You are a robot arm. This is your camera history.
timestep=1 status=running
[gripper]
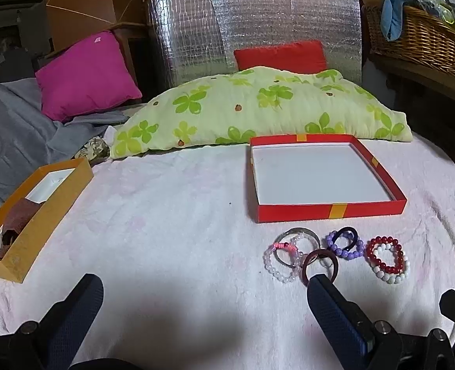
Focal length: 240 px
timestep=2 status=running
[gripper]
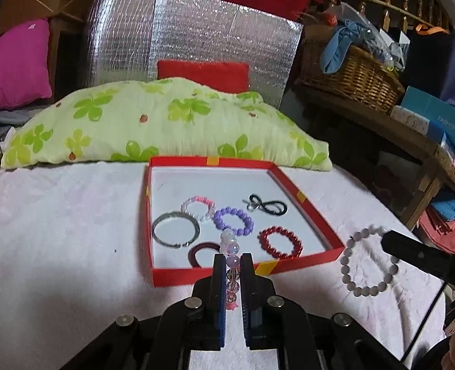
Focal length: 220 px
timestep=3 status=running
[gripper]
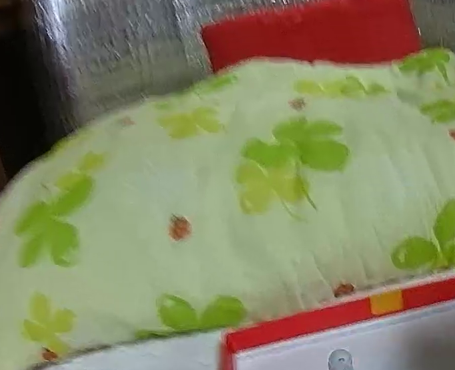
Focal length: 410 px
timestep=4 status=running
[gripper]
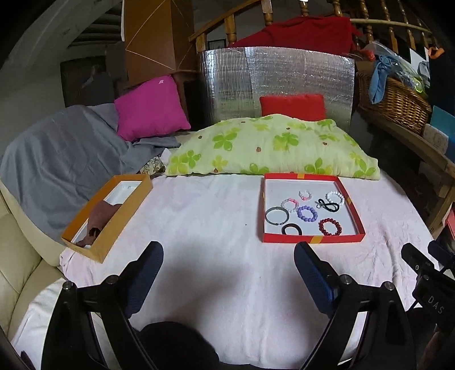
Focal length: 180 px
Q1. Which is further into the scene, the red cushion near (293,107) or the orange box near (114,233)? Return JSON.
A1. {"answer": "red cushion"}

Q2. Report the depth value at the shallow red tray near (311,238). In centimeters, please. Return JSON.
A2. {"answer_cm": 35.4}

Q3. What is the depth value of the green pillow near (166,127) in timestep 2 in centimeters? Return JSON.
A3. {"answer_cm": 43.8}

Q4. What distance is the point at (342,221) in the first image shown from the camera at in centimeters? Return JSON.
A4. {"answer_cm": 34.7}

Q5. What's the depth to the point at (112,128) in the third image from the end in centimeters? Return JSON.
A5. {"answer_cm": 39.7}

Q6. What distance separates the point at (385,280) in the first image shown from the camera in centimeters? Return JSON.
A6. {"answer_cm": 24.9}

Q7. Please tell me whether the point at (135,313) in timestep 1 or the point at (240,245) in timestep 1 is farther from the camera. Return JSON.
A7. {"answer": "point at (240,245) in timestep 1"}

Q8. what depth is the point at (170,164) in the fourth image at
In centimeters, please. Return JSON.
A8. {"answer_cm": 67.4}

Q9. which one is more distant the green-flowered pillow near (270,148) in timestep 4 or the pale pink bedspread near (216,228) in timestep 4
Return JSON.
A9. {"answer": "green-flowered pillow"}

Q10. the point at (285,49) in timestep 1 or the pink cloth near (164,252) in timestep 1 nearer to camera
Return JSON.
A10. {"answer": "pink cloth near (164,252) in timestep 1"}

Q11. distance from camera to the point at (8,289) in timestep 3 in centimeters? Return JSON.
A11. {"answer_cm": 35.4}

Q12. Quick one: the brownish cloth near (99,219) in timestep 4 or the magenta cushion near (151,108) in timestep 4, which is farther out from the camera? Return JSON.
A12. {"answer": "magenta cushion"}

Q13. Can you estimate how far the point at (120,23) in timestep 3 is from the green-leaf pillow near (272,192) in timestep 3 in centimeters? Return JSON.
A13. {"answer_cm": 68.3}

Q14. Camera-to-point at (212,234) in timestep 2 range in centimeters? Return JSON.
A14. {"answer_cm": 28.9}

